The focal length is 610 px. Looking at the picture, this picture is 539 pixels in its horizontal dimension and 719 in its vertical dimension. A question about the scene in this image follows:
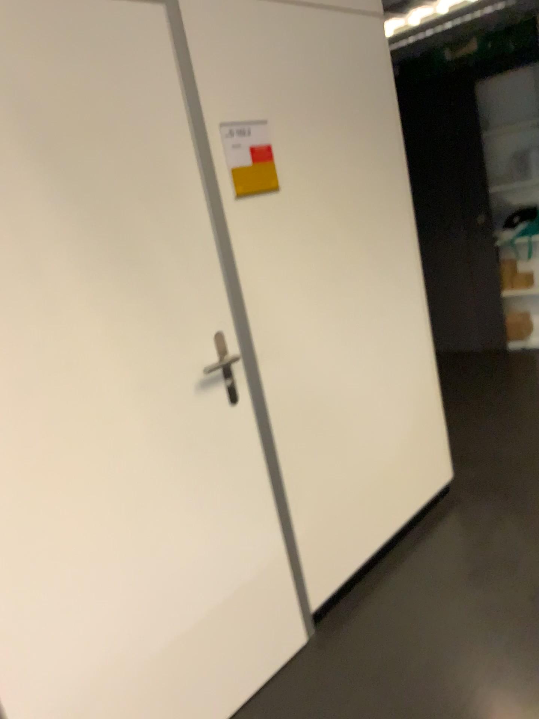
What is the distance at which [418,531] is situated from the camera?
261 centimetres

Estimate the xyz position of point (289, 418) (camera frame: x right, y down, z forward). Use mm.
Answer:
(63, 206, 2043)

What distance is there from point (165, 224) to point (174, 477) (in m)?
0.70

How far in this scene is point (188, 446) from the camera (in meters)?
1.73

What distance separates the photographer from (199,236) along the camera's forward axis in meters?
1.75

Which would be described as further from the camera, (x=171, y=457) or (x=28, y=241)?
(x=171, y=457)

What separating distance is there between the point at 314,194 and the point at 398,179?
22.9 inches

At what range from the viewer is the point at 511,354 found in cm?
468

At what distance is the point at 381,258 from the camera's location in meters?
2.45

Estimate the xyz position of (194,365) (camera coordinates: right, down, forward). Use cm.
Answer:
(-22, 2, 175)

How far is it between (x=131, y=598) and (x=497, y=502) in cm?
175

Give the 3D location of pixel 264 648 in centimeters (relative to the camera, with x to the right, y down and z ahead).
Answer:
(-2, 94, 195)

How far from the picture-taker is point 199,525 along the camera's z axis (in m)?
1.76

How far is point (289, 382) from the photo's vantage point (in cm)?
204

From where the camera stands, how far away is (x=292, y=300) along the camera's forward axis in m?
2.05

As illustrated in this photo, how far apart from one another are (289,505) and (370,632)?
52 centimetres

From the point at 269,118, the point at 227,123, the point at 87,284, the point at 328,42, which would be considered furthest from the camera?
the point at 328,42

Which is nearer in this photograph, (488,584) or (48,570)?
(48,570)

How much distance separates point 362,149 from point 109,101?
1124mm

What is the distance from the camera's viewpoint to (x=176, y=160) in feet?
5.54

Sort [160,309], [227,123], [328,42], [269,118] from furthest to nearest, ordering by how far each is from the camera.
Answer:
[328,42] → [269,118] → [227,123] → [160,309]

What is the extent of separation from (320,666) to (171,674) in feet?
1.76
